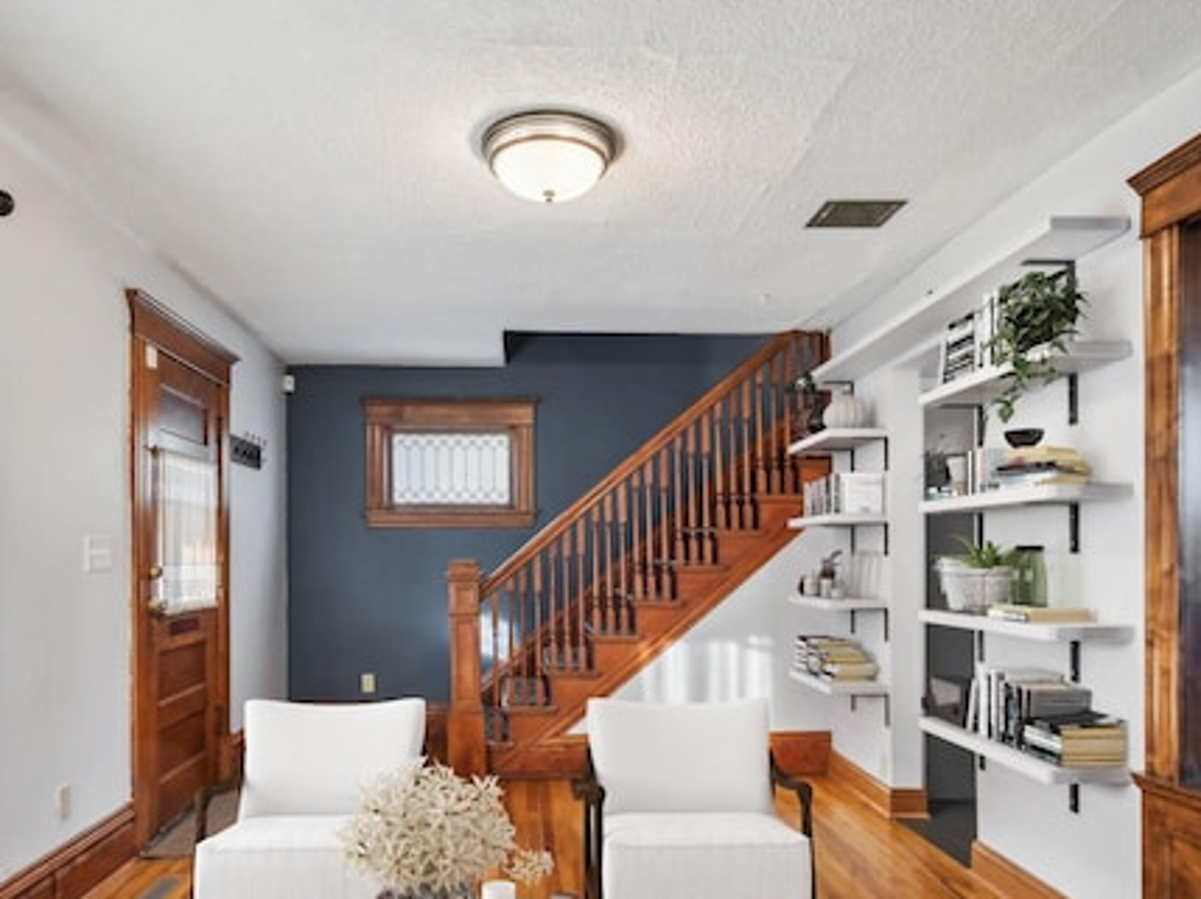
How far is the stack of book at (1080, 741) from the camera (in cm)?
311.7
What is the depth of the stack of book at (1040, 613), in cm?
330.0
